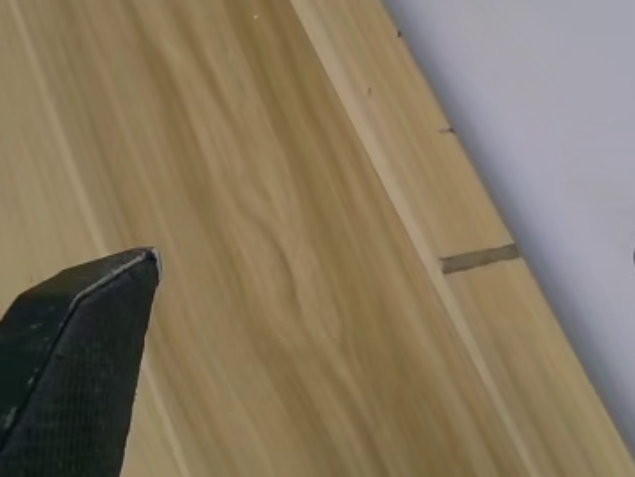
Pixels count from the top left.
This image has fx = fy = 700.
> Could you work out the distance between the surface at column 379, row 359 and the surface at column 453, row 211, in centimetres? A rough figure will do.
Approximately 8 centimetres.
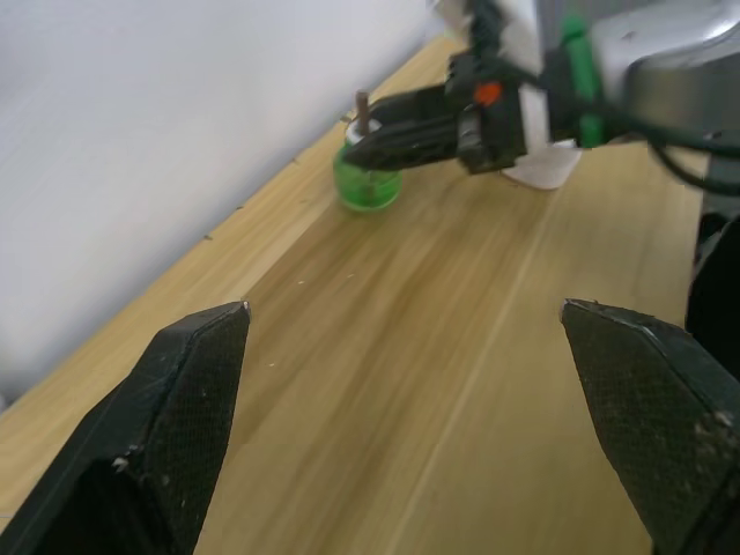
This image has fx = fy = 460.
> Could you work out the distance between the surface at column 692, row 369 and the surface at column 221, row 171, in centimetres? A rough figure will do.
Approximately 28 centimetres.
